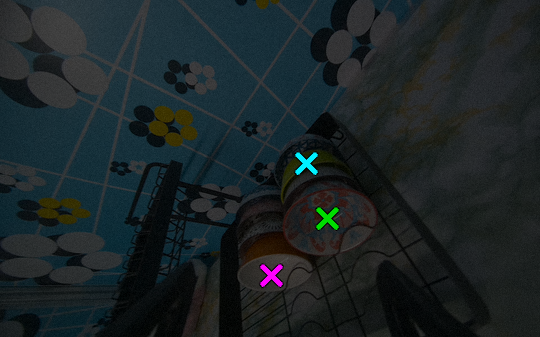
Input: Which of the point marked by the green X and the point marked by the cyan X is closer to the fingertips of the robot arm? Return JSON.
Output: {"value": "point marked by the cyan X"}
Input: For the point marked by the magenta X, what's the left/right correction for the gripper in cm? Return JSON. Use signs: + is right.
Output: {"right_cm": -1.7}
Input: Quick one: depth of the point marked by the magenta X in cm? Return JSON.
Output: {"value_cm": 33.7}
